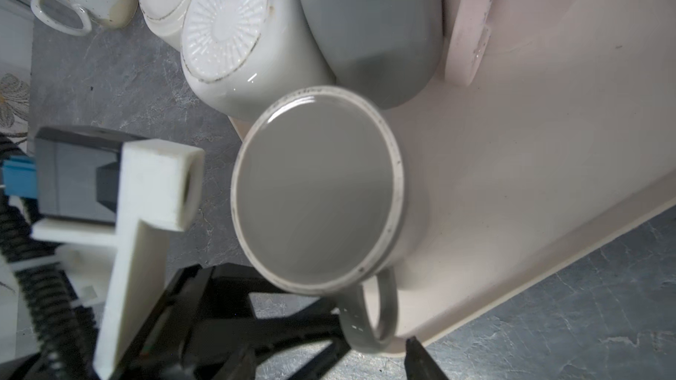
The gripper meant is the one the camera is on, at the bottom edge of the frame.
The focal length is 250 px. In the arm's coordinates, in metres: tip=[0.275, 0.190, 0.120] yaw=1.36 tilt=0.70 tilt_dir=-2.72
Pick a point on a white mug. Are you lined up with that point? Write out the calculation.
White mug: pixel (221, 36)
Going straight down, the gripper lands at: (353, 333)
Gap right in the picture ≈ -0.082 m
Gap up in the picture ≈ 0.158 m
Picture right, in the arm's axes = (cos(yaw), sin(yaw)) = (cos(1.36), sin(1.36)) = (0.209, 0.978)
Picture up, in the arm's axes = (-sin(yaw), cos(yaw)) = (-0.978, 0.209)
Move = gap right × picture right + gap up × picture up = -0.082 × (0.209, 0.978) + 0.158 × (-0.978, 0.209) = (-0.172, -0.047) m
Goal = tip + move = (0.275, 0.190) + (-0.172, -0.047) = (0.103, 0.143) m
Distance to move = √((-0.172)² + (-0.047)²) = 0.178 m
Lined up (within 0.02 m)? 0.178 ≥ 0.02, so no
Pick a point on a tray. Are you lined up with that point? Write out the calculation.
Tray: pixel (522, 173)
Going straight down, the gripper lands at: (353, 333)
Gap right in the picture ≈ 0.085 m
Gap up in the picture ≈ 0.083 m
Picture right, in the arm's axes = (cos(yaw), sin(yaw)) = (cos(1.36), sin(1.36)) = (0.209, 0.978)
Picture up, in the arm's axes = (-sin(yaw), cos(yaw)) = (-0.978, 0.209)
Move = gap right × picture right + gap up × picture up = 0.085 × (0.209, 0.978) + 0.083 × (-0.978, 0.209) = (-0.063, 0.100) m
Goal = tip + move = (0.275, 0.190) + (-0.063, 0.100) = (0.212, 0.290) m
Distance to move = √((-0.063)² + 0.100²) = 0.118 m
Lined up (within 0.02 m)? 0.118 ≥ 0.02, so no
